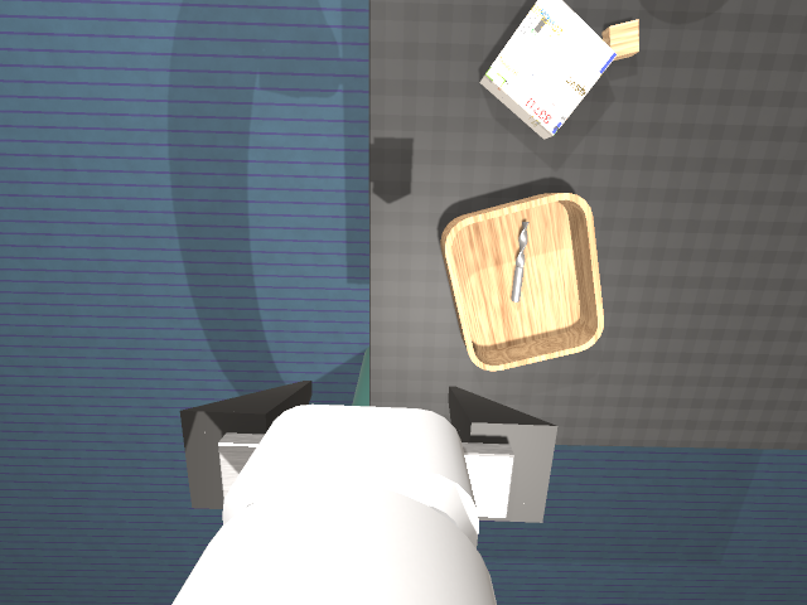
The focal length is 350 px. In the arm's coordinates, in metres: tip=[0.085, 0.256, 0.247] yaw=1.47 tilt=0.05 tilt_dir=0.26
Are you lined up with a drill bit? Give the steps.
Drill bit: pixel (520, 265)
Where the gripper would land: (393, 278)
Offset right in the image ≈ 0.135 m
Offset up in the image ≈ 0.022 m
Image right, in the arm's axes = (cos(yaw), sin(yaw)) = (cos(1.47), sin(1.47)) = (0.101, 0.995)
Image up, in the arm's axes = (-sin(yaw), cos(yaw)) = (-0.995, 0.101)
Move = offset right * image right + offset up * image up = 0.135 * (0.101, 0.995) + 0.022 * (-0.995, 0.101) = (-0.008, 0.137) m
Target = tip + move = (0.085, 0.256) + (-0.008, 0.137) = (0.077, 0.393) m
Distance to move = sqrt((-0.008)^2 + 0.137^2) = 0.137 m
Lined up (within 0.02 m)? 0.137 >= 0.02, so no
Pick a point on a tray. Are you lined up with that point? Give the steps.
Tray: pixel (547, 281)
Where the gripper would land: (393, 278)
Offset right in the image ≈ 0.170 m
Offset up in the image ≈ 0.004 m
Image right, in the arm's axes = (cos(yaw), sin(yaw)) = (cos(1.47), sin(1.47)) = (0.101, 0.995)
Image up, in the arm's axes = (-sin(yaw), cos(yaw)) = (-0.995, 0.101)
Move = offset right * image right + offset up * image up = 0.170 * (0.101, 0.995) + 0.004 * (-0.995, 0.101) = (0.013, 0.170) m
Target = tip + move = (0.085, 0.256) + (0.013, 0.170) = (0.098, 0.426) m
Distance to move = sqrt(0.013^2 + 0.170^2) = 0.170 m
Lined up (within 0.02 m)? 0.170 >= 0.02, so no
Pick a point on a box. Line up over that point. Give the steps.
Box: pixel (547, 66)
Where the gripper would land: (393, 278)
Offset right in the image ≈ 0.131 m
Offset up in the image ≈ 0.202 m
Image right, in the arm's axes = (cos(yaw), sin(yaw)) = (cos(1.47), sin(1.47)) = (0.101, 0.995)
Image up, in the arm's axes = (-sin(yaw), cos(yaw)) = (-0.995, 0.101)
Move = offset right * image right + offset up * image up = 0.131 * (0.101, 0.995) + 0.202 * (-0.995, 0.101) = (-0.188, 0.151) m
Target = tip + move = (0.085, 0.256) + (-0.188, 0.151) = (-0.103, 0.407) m
Distance to move = sqrt((-0.188)^2 + 0.151^2) = 0.241 m
Lined up before moving (within 0.02 m)? 0.241 >= 0.02, so no
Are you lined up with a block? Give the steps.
Block: pixel (623, 38)
Where the gripper would land: (393, 278)
Offset right in the image ≈ 0.200 m
Offset up in the image ≈ 0.230 m
Image right, in the arm's axes = (cos(yaw), sin(yaw)) = (cos(1.47), sin(1.47)) = (0.101, 0.995)
Image up, in the arm's axes = (-sin(yaw), cos(yaw)) = (-0.995, 0.101)
Move = offset right * image right + offset up * image up = 0.200 * (0.101, 0.995) + 0.230 * (-0.995, 0.101) = (-0.209, 0.222) m
Target = tip + move = (0.085, 0.256) + (-0.209, 0.222) = (-0.124, 0.478) m
Distance to move = sqrt((-0.209)^2 + 0.222^2) = 0.305 m
Lined up (within 0.02 m)? 0.305 >= 0.02, so no
